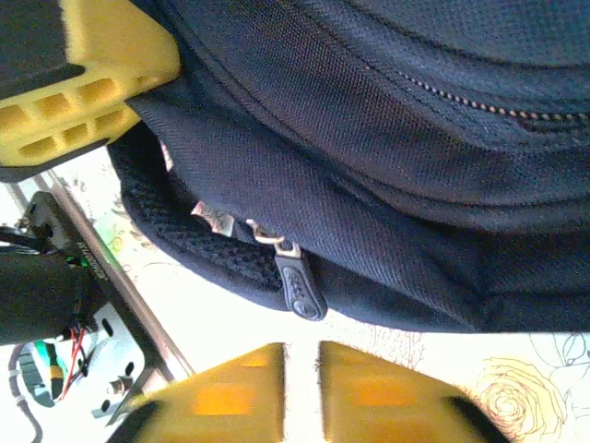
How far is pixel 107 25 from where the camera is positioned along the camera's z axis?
0.10 metres

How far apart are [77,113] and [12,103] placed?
0.061 feet

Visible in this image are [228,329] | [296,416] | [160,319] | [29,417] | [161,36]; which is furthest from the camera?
[29,417]

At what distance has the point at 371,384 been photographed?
0.234 ft

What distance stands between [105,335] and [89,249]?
0.07 metres

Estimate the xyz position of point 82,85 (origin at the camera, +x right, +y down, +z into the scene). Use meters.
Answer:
(-0.063, -0.040, 0.104)

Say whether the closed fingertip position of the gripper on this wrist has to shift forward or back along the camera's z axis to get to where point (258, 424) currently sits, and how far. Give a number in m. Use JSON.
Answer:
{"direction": "back", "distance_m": 0.037}

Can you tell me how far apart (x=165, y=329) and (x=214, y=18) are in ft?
0.64

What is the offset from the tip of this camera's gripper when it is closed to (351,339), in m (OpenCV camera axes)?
(0.025, 0.022, 0.082)

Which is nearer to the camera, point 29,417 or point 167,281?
point 167,281

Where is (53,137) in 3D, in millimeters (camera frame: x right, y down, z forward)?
(-76, -26, 111)

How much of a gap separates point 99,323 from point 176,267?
77mm

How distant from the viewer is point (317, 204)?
0.09 meters

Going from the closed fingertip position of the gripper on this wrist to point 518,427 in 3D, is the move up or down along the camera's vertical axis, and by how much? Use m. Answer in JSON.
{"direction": "down", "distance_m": 0.045}

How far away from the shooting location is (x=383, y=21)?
0.259 feet

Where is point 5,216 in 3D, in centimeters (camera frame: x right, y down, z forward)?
(-28.7, -0.5, 34.9)

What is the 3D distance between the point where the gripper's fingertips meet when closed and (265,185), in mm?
46

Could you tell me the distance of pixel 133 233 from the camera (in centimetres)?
25.9

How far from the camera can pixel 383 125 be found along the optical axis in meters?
0.09

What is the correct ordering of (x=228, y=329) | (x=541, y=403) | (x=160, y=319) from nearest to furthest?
1. (x=541, y=403)
2. (x=228, y=329)
3. (x=160, y=319)

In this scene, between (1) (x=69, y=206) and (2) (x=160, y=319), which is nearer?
(2) (x=160, y=319)

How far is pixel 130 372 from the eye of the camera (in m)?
0.24

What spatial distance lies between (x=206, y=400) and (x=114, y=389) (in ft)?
0.70

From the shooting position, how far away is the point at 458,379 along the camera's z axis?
0.15 meters

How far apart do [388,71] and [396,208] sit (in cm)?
3.4

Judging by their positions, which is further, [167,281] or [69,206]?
[69,206]

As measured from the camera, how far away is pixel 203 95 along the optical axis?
0.369 ft
